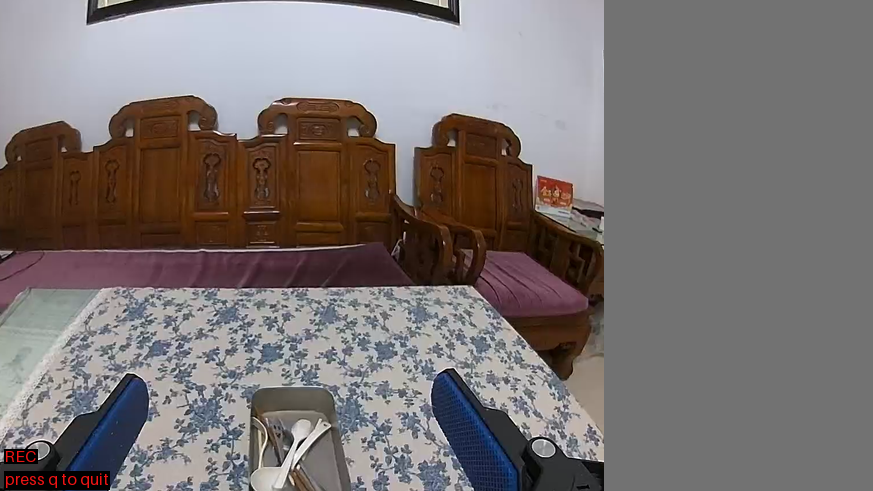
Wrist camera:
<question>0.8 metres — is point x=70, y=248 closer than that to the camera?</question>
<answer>No.</answer>
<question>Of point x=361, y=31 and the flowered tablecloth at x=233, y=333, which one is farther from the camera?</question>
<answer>Point x=361, y=31.</answer>
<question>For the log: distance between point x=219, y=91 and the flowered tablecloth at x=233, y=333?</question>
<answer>About 1.17 metres.</answer>
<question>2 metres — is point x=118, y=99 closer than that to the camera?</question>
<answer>Yes.</answer>
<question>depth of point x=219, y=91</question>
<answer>About 1.46 metres.</answer>
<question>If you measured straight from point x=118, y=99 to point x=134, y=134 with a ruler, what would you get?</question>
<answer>About 0.21 metres.</answer>
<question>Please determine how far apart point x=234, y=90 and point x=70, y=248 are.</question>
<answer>About 1.09 metres.</answer>
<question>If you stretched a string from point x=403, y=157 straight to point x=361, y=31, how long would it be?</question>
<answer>About 0.63 metres.</answer>
